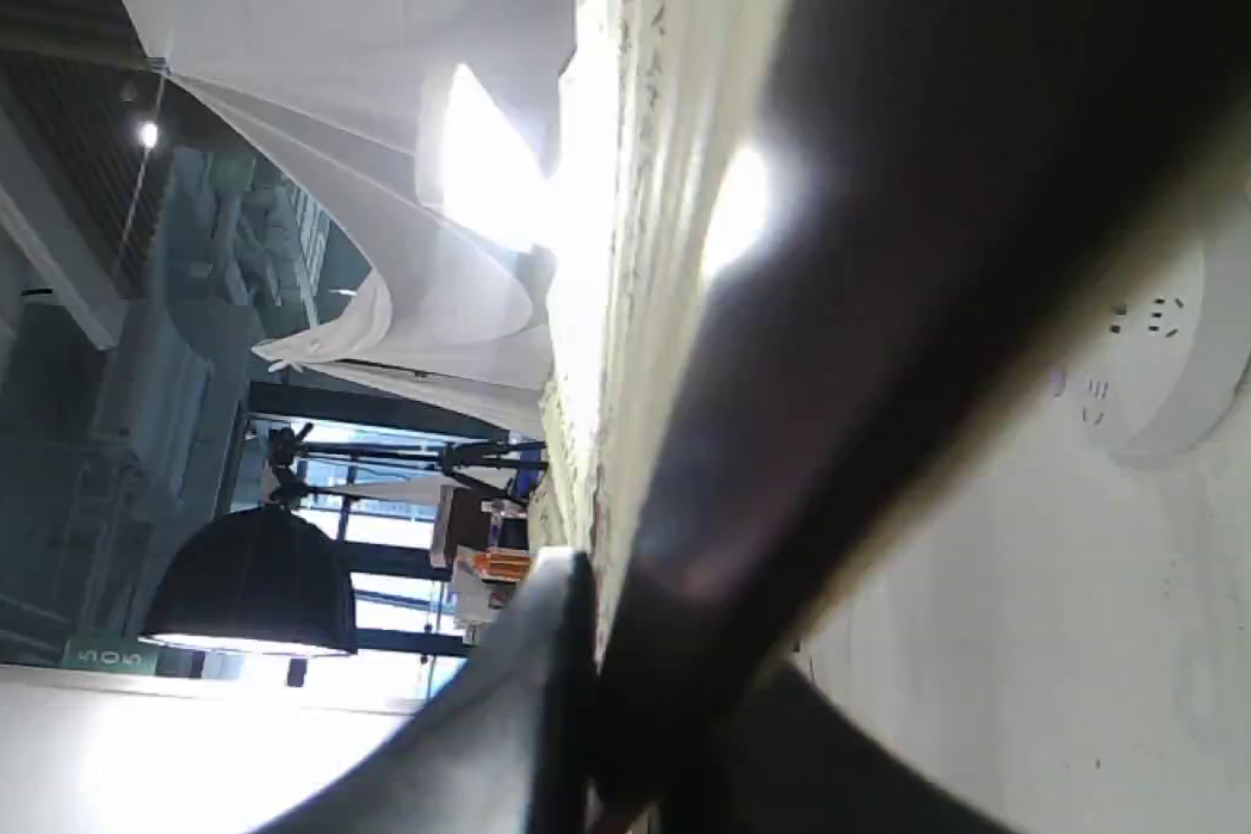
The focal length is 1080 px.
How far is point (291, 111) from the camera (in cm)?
211.0
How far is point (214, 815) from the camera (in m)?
4.074
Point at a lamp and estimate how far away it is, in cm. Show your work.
Position in the image: (252, 598)
Endpoints: (167, 571), (349, 585)
Apparent size = √((349 − 167)² + (585 − 571)²) = 183 px
Real size ≈ 67.3 cm
Distance = focal length × real size / apparent size = 1080 × 67.3 / 183 = 397.2 cm
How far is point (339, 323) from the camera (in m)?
2.982
